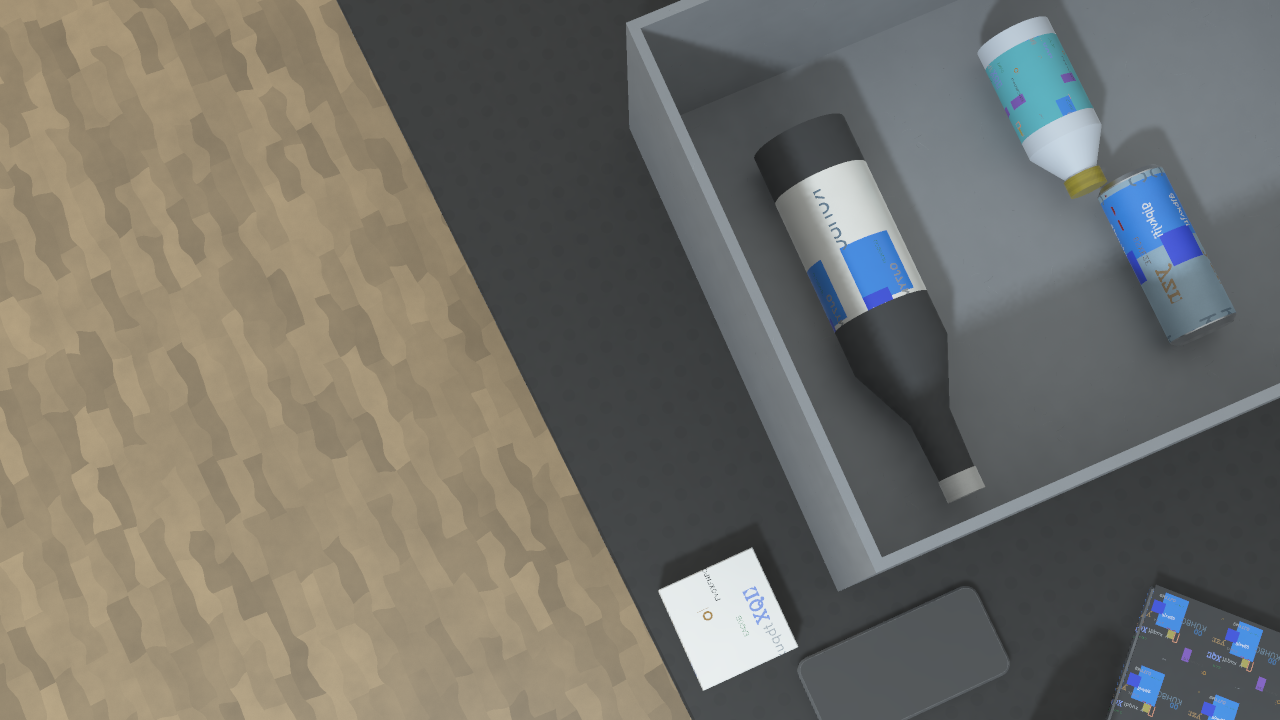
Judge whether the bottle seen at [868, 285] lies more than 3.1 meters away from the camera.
No.
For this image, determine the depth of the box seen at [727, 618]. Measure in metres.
1.26 meters.
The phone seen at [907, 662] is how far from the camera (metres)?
1.27 meters.
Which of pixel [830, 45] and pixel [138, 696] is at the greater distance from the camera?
Pixel [138, 696].
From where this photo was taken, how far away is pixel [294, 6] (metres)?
2.14 meters.
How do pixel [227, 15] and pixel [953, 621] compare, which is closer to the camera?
Pixel [953, 621].
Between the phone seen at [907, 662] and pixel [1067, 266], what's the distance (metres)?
0.33 meters.
